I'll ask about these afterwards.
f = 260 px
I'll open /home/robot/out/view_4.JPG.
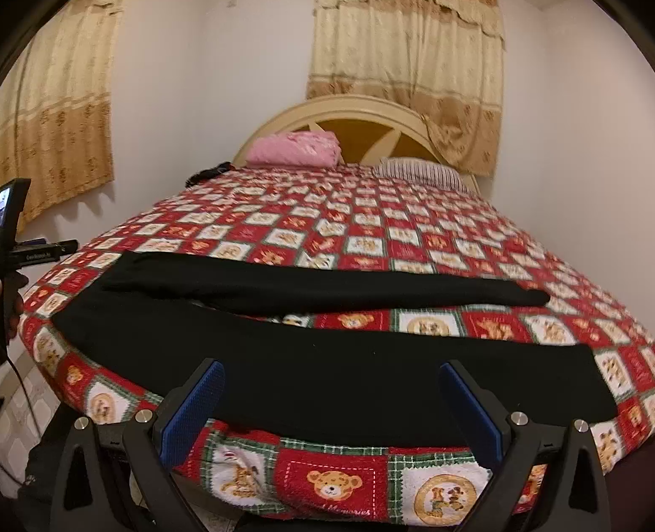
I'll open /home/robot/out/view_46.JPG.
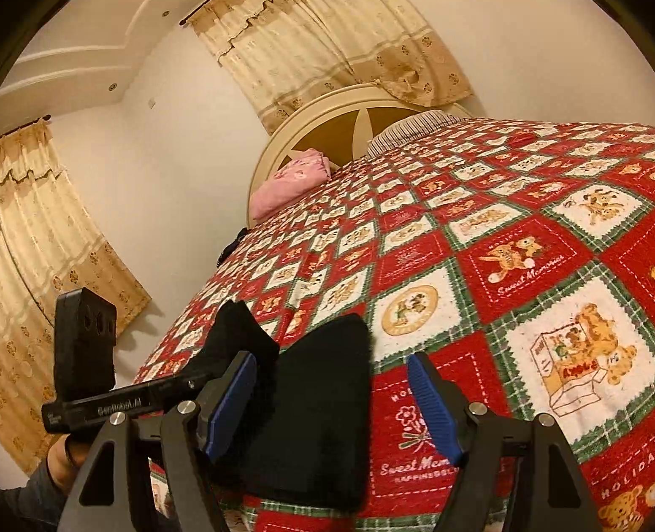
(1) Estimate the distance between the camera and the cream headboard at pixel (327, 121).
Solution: It's 1.629 m away.
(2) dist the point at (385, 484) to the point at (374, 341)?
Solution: 0.110 m
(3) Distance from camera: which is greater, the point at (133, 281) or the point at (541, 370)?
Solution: The point at (133, 281) sits farther back.
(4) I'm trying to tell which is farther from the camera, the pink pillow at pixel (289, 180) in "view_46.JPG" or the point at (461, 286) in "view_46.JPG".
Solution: My answer is the pink pillow at pixel (289, 180) in "view_46.JPG".
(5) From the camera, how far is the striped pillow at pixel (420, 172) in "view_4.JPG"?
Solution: 1.453 m, roughly.
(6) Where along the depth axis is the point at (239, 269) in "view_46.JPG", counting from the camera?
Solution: Depth: 0.867 m.
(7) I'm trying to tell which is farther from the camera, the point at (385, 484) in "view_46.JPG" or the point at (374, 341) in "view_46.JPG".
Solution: Looks like the point at (374, 341) in "view_46.JPG".
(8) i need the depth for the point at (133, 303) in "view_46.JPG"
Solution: It's about 1.350 m away.
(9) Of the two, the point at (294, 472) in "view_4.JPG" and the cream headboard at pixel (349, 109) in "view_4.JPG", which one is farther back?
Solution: The cream headboard at pixel (349, 109) in "view_4.JPG", I'd say.
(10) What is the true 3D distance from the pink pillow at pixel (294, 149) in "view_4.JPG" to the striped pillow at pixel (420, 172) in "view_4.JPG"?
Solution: About 0.785 m.
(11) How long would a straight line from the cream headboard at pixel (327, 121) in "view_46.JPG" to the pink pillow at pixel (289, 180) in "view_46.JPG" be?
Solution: The distance is about 0.557 m.
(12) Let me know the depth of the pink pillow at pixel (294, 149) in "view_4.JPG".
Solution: Roughly 1.481 m.
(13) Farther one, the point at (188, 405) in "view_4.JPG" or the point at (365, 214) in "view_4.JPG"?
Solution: The point at (365, 214) in "view_4.JPG" is the farther one.
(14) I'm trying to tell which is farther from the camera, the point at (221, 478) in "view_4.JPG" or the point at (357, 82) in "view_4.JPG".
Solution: My answer is the point at (357, 82) in "view_4.JPG".
